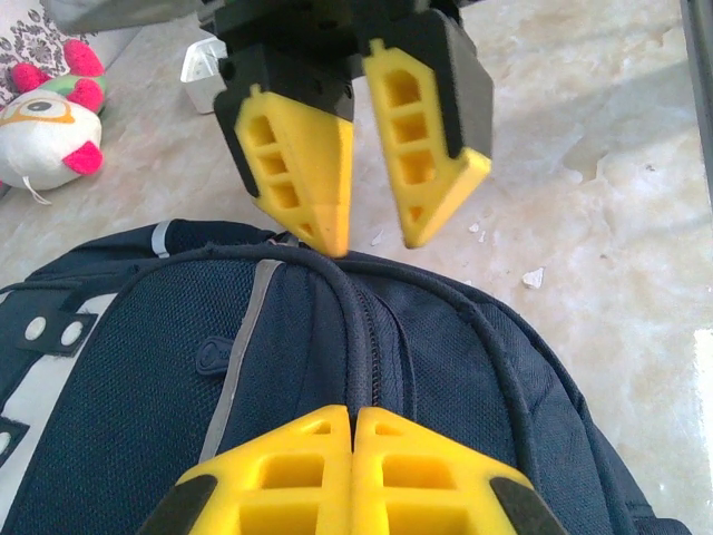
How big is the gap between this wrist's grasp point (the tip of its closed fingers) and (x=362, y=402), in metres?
0.009

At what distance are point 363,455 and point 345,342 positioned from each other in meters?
0.049

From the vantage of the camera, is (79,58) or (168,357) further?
(79,58)

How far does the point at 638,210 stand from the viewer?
290 millimetres

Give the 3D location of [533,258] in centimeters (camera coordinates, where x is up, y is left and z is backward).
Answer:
(0.9, -12.3, -29.3)

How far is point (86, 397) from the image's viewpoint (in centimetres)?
16.3

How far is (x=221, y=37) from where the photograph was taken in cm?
14.5

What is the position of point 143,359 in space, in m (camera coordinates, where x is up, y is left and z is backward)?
(-0.032, 0.075, -0.160)

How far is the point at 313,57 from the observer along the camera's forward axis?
16.6 centimetres

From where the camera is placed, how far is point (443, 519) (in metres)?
0.059

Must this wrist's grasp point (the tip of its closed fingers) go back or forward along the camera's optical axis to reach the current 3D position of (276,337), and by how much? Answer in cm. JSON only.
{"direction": "forward", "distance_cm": 4.4}

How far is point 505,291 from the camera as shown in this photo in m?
0.285

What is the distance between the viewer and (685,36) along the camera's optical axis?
0.362m

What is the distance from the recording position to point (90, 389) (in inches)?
6.43

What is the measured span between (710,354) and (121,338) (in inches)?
11.42

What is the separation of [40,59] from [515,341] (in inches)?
27.31

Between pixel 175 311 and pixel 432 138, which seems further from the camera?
pixel 175 311

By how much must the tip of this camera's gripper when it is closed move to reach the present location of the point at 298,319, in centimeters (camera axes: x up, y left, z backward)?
(1.9, 1.7, -4.3)

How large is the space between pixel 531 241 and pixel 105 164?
1.537ft

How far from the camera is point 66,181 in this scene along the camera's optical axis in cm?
48.0

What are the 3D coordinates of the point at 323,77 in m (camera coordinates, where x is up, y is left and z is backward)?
(0.077, 0.010, -0.174)

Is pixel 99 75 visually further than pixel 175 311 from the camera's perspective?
Yes

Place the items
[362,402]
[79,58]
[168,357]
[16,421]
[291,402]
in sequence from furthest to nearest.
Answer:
[79,58], [16,421], [168,357], [291,402], [362,402]

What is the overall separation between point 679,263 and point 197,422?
0.283 m

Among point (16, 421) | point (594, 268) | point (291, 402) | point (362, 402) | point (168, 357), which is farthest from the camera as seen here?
point (594, 268)

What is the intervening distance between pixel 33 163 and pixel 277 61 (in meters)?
0.428

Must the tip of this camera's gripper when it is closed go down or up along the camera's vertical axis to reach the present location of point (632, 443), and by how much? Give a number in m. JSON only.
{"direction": "down", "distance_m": 0.054}
